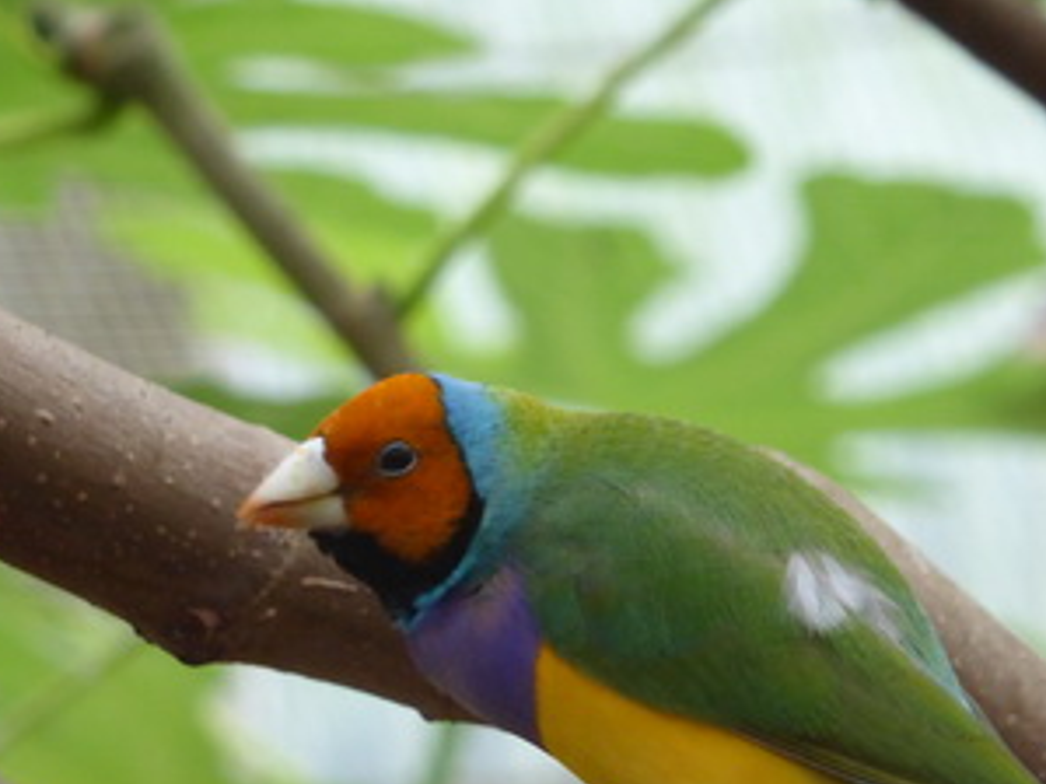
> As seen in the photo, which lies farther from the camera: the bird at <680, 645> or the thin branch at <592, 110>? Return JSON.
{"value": "thin branch"}
